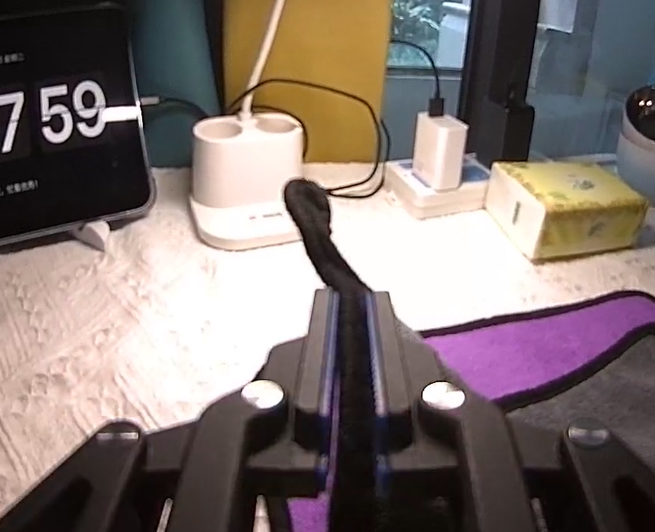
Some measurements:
the white textured tablecloth at (8, 345) distance from lens	9.3 in
which nearer point (439, 441) or point (604, 292)	Point (439, 441)
far object point (233, 264) vs point (9, 354)	Point (233, 264)
farther one between point (178, 92) and point (650, 291)	Point (178, 92)
